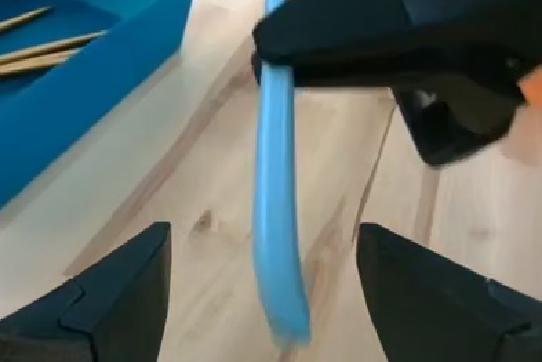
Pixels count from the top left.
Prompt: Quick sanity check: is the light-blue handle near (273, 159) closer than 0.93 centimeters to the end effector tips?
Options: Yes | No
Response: No

